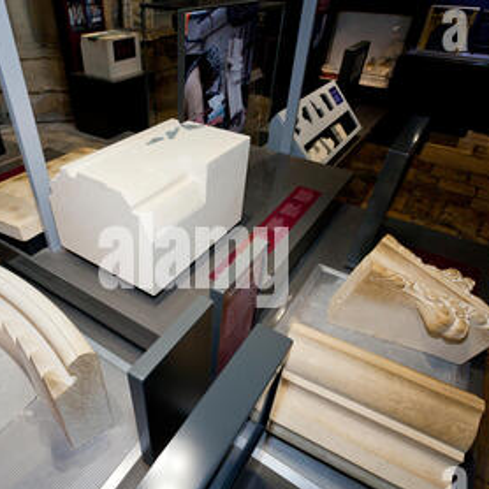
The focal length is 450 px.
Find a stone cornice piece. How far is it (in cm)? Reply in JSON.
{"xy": [377, 414], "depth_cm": 94.9}
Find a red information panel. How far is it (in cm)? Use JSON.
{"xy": [248, 294], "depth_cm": 105.2}
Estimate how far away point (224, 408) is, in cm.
66.8
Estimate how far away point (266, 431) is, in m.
1.004
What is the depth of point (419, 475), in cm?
87.5
